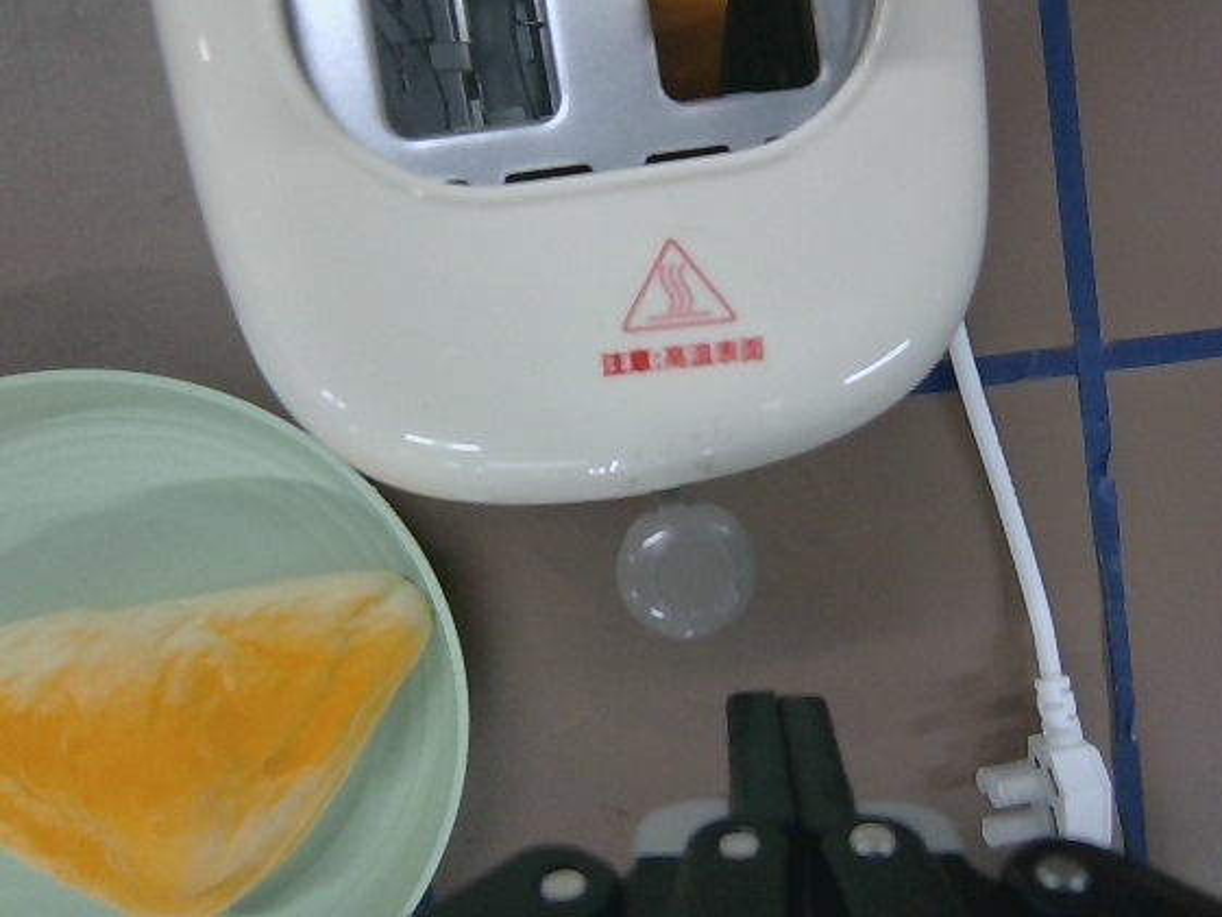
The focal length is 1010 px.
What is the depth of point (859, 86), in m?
0.158
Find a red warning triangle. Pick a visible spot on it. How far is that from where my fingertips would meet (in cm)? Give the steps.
Where the fingertips would meet: at (777, 766), depth ~ 16.0 cm
Red warning triangle: at (680, 297), depth ~ 15.6 cm
Forward = object depth - fingertip depth = 15.6 - 16.0 = -0.4 cm
Right of the fingertips ~ -1.5 cm
Down from the fingertips ~ -7.4 cm
Distance = sqrt(forward**2 + right**2 + down**2) = sqrt((-0.4)**2 + (-1.5)**2 + (-7.4)**2) = 7.6 cm
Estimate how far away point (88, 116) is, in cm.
28.6
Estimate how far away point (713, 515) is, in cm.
17.6
